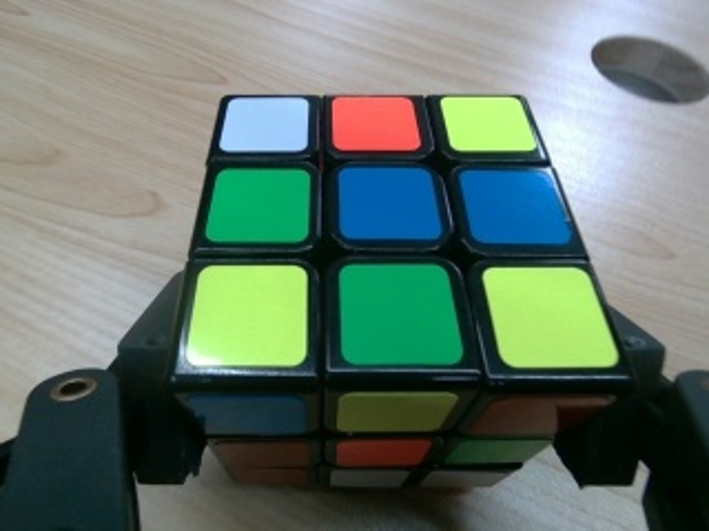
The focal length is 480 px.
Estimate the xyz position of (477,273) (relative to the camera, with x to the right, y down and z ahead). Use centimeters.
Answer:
(1.7, 0.1, 6.9)

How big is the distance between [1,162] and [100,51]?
2.59 inches

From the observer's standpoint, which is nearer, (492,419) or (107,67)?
(492,419)

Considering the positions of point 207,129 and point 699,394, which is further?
point 207,129

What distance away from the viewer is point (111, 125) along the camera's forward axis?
16.3 cm

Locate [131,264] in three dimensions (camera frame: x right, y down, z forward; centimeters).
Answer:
(-6.3, 0.0, 13.2)

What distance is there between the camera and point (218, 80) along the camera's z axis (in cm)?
18.2

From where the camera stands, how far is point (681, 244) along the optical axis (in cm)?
15.6

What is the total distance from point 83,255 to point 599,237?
0.155m

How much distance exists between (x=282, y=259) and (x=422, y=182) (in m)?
0.026

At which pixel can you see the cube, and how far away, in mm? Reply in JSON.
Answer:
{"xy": [391, 204], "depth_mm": 76}

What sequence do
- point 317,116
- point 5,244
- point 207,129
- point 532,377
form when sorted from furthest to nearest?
point 207,129 → point 5,244 → point 317,116 → point 532,377

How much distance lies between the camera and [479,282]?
68 mm

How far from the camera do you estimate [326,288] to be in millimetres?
66

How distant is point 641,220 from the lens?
0.160 meters

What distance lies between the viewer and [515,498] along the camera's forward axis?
0.108m

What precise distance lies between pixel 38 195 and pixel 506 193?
13.8cm

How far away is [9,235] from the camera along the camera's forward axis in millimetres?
133
